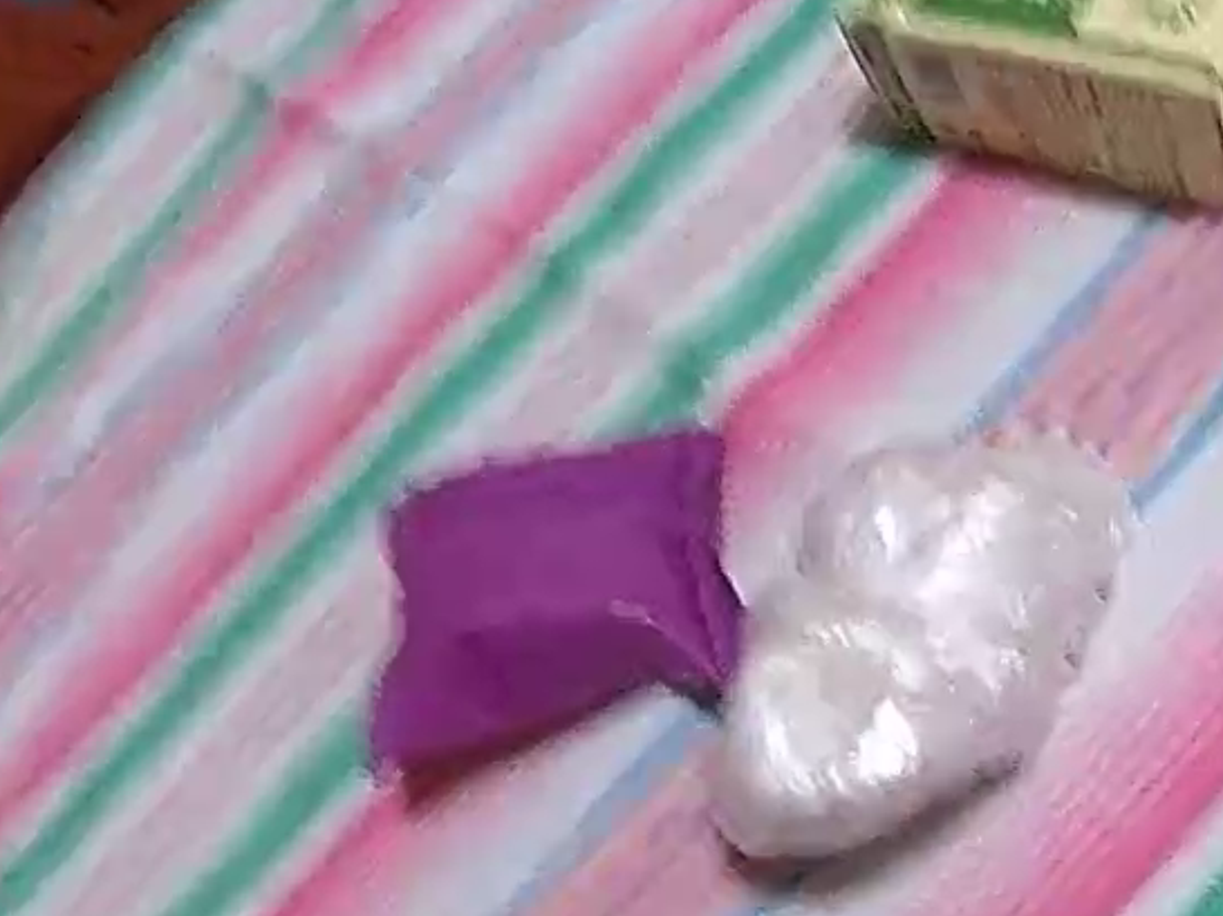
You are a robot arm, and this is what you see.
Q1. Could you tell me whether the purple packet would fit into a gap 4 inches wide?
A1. Yep

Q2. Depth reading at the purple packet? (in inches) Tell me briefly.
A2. I'd say 7.6 inches.

